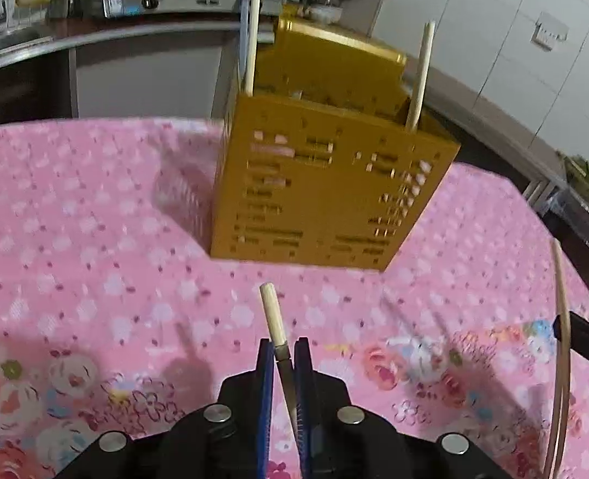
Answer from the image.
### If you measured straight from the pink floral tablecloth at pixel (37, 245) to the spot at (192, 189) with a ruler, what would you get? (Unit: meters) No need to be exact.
0.14 m

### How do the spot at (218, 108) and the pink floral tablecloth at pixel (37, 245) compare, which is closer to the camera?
The pink floral tablecloth at pixel (37, 245)

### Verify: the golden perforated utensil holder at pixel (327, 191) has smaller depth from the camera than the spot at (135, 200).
Yes

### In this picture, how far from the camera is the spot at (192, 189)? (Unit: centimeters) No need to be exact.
29 cm

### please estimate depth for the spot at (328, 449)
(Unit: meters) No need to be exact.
0.06 m

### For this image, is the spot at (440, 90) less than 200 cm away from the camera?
Yes

